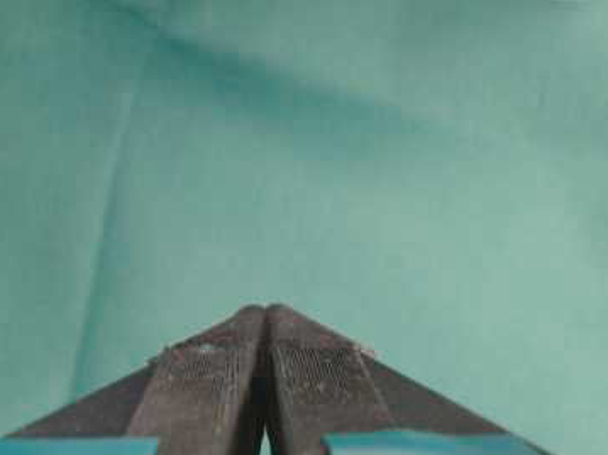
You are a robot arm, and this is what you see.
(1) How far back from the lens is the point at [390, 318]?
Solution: 31.5 cm.
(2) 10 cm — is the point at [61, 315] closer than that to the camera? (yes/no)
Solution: No.
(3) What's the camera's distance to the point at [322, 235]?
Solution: 31.4 cm.
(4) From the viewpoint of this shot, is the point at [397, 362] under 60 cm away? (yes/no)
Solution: Yes.
